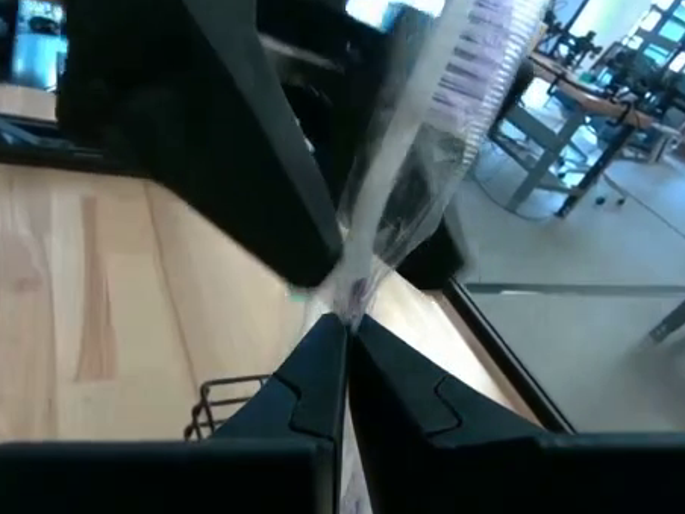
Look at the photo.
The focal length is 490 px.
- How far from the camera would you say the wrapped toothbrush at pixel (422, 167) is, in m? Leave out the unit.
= 0.098
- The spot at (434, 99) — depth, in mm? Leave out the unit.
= 97
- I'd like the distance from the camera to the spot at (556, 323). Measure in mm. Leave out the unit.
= 2440
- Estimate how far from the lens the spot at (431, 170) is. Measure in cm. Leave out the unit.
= 9.8
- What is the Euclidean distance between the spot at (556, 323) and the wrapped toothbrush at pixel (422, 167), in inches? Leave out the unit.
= 101.3
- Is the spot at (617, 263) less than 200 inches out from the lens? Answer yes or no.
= yes
